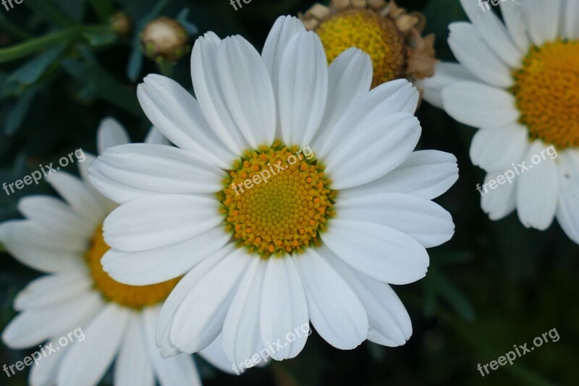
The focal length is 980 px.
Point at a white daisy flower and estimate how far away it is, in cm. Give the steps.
Pixel: (286, 214)
Endpoints: (104, 222), (457, 176)
Size in the image = √((457 − 104)² + (222 − 176)²) = 356 px
Real size ≈ 5.5 cm
Distance from the camera = focal length × real size ÷ size in the image = 980 × 5.5 ÷ 356 = 15.1 cm
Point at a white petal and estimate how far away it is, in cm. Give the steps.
Pixel: (159, 169)
Endpoints: (98, 159), (221, 178)
Size in the image = √((221 − 98)² + (178 − 159)²) = 124 px
Real size ≈ 1.9 cm
Distance from the camera = focal length × real size ÷ size in the image = 980 × 1.9 ÷ 124 = 15.0 cm
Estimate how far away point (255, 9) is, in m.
0.206
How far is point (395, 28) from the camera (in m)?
0.161
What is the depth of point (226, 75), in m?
0.150
